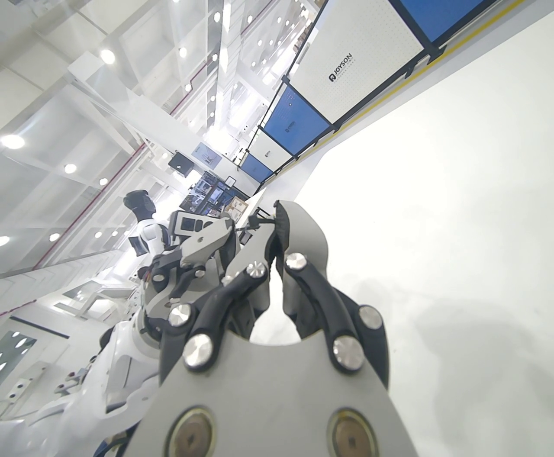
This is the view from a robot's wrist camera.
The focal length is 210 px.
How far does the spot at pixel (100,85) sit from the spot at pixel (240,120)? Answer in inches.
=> 148.4in
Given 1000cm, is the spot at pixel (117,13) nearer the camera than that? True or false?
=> true
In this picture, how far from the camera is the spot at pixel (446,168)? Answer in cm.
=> 23.7cm
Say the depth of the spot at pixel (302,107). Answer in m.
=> 2.892m
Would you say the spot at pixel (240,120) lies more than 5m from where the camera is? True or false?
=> true
